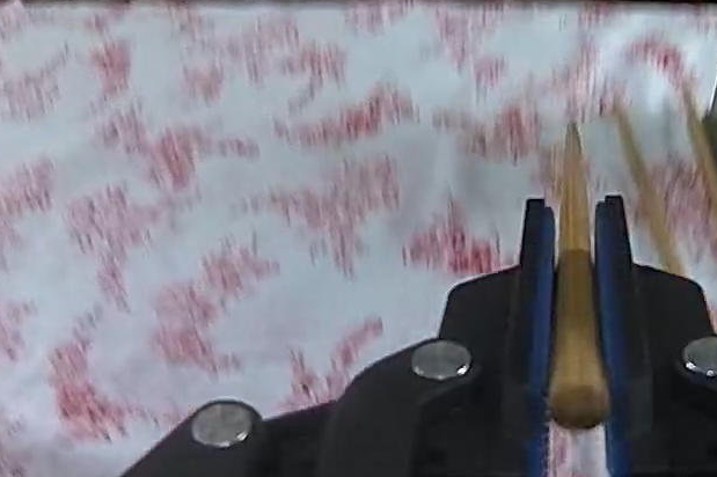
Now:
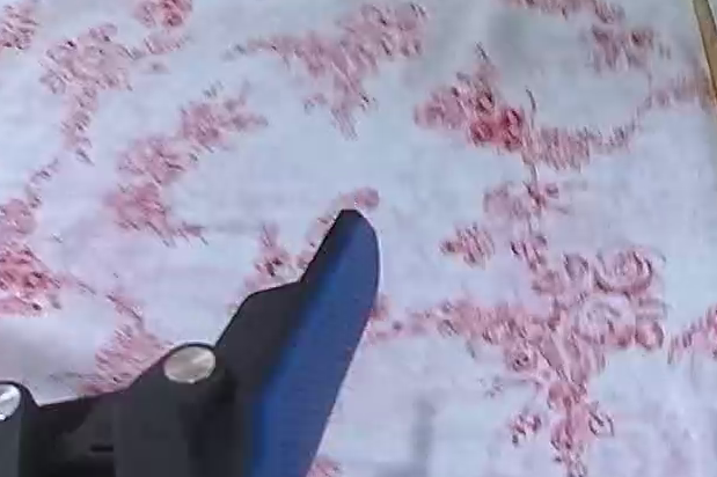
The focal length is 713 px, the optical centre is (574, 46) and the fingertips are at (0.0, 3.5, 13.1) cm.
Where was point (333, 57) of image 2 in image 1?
[326, 208]
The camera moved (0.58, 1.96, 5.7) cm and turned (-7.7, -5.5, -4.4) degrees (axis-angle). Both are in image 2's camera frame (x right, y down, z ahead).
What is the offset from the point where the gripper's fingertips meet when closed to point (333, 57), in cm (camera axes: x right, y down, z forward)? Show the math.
Same point in image 1: (326, 208)
Lens distortion: too large to triangulate
Depth ≈ 25.4 cm
Right of the camera ≈ -9.0 cm
Down from the camera ≈ 0.4 cm
Offset = (right, down, depth) - fingertips = (-9.0, 0.4, 25.4) - (0.0, 3.5, 13.1) = (-9.0, -3.1, 12.3) cm
Between the fingers? no
